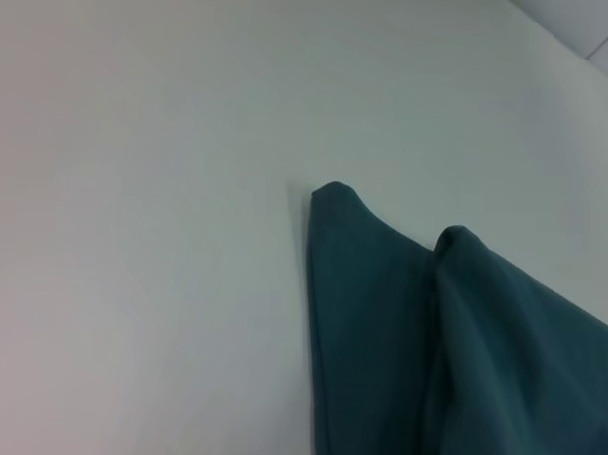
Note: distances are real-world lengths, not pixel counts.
**Question:** Between the spot at x=86, y=307 and the spot at x=464, y=61, what's the distance?
**Answer:** Around 51.3 centimeters

**Question:** Between the spot at x=24, y=442 and the spot at x=597, y=412, what's the distance?
**Answer:** Around 26.1 centimeters

**Question:** Between the spot at x=410, y=283 and the spot at x=113, y=317, what's the distance?
**Answer:** Around 16.0 centimeters

**Question:** which one is more distant the spot at x=113, y=317 or the spot at x=24, y=442
**Answer:** The spot at x=113, y=317

**Question:** The spot at x=83, y=12 and the spot at x=464, y=61: which of them is farther from the lens?
**Answer:** The spot at x=464, y=61

**Question:** camera to the spot at x=86, y=307 distance pls
**Answer:** Around 22.6 centimeters

